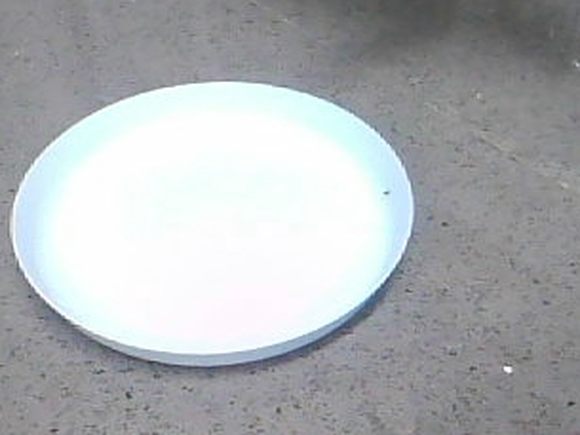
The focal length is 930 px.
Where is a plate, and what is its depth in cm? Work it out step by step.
Location: (208, 223)
Edges: (12, 224), (411, 224)
Size in the image = 411 - 12 = 399 px
Physical size: about 18.2 cm
Depth = focal length * physical size / size in the image = 930 * 18.2 / 399 = 42.4 cm
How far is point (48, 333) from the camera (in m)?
0.408
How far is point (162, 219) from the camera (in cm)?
44.6
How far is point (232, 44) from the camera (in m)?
0.552
